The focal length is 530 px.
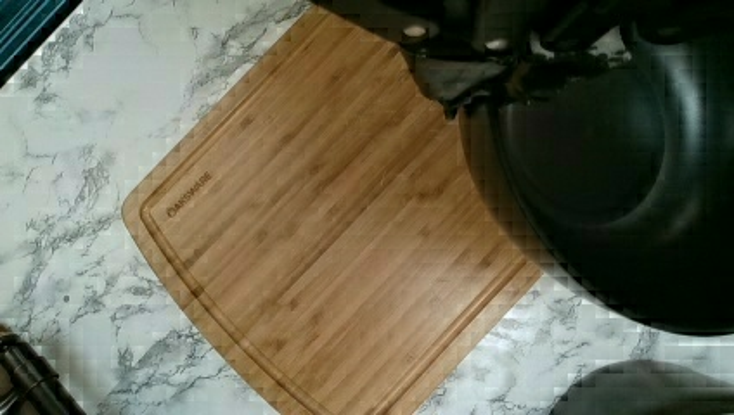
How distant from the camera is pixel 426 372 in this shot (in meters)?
0.420

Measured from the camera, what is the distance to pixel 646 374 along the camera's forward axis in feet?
1.265

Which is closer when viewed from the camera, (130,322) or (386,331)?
(386,331)

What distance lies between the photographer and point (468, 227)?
0.431 meters

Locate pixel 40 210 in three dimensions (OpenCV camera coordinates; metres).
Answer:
(-0.309, 0.007, 0.495)

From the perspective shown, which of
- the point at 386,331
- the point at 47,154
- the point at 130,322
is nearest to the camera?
the point at 386,331

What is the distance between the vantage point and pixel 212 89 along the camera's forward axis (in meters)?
0.489

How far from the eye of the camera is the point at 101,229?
48.3 cm

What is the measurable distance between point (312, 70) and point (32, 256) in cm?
30.8

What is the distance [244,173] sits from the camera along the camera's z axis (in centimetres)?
45.4

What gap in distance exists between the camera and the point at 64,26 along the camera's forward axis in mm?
522

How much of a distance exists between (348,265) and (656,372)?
240 mm

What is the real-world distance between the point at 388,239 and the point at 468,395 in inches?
5.43

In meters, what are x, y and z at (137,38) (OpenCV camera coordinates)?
(-0.225, -0.155, 0.509)

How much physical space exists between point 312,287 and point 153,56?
26.9 cm

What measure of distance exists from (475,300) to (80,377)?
346mm

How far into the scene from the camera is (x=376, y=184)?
0.442 meters

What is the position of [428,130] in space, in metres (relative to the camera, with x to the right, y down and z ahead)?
(0.044, -0.060, 0.444)

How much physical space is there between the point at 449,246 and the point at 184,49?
30.5 centimetres

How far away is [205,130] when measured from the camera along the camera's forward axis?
46.4 centimetres

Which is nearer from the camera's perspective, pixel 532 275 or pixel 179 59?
pixel 532 275

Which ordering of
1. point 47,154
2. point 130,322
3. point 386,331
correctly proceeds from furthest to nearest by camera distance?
1. point 47,154
2. point 130,322
3. point 386,331
